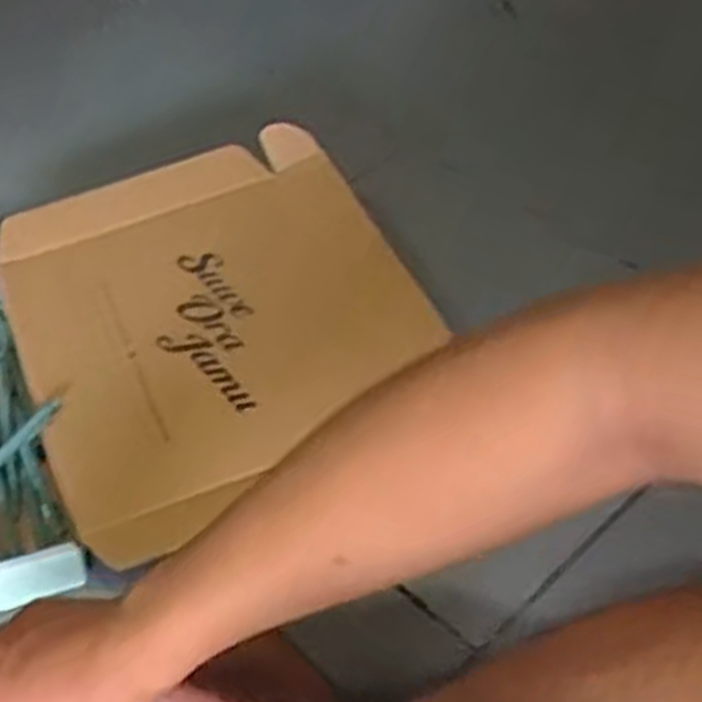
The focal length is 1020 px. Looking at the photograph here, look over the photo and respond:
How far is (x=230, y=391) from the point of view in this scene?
740 mm

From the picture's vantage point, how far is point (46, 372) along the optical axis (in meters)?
0.77

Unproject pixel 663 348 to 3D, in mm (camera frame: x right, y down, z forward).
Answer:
(98, 0, 347)

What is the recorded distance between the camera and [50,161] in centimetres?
124.8

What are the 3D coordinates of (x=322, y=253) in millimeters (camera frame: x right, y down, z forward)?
(-24, -76, 813)

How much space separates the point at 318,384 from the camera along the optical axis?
28.98 inches

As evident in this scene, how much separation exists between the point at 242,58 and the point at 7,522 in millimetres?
819

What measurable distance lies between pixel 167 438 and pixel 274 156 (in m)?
0.30

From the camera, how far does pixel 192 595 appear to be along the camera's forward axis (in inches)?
17.48

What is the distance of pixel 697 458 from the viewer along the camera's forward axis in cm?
35.2

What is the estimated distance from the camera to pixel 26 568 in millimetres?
651

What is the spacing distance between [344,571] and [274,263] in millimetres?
422

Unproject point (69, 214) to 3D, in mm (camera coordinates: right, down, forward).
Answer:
(-244, -118, 869)

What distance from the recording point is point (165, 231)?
835mm

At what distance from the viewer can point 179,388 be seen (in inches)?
29.49
